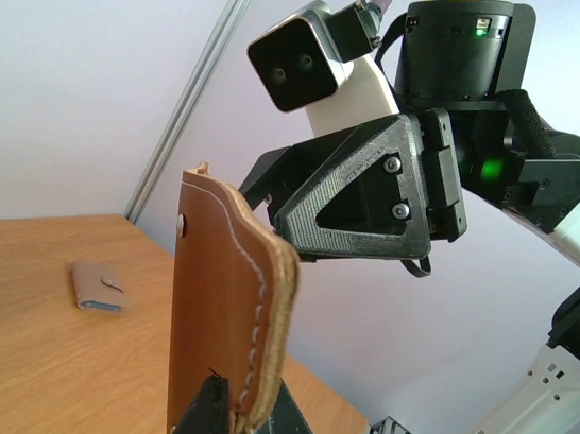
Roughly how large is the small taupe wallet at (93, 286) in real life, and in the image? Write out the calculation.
Physical span ~ 7.7 cm
Opposite edges: (74, 286), (122, 286)
Apparent span = 122 - 74 = 48 px
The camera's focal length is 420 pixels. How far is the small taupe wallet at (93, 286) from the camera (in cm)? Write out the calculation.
Depth = focal length * physical span / apparent span = 420 * 7.7 / 48 = 67.4 cm
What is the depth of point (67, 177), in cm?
78.4
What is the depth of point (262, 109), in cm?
85.3
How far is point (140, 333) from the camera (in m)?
0.650
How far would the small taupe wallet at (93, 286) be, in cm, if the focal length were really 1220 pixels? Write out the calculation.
Depth = focal length * physical span / apparent span = 1220 * 7.7 / 48 = 195.7 cm
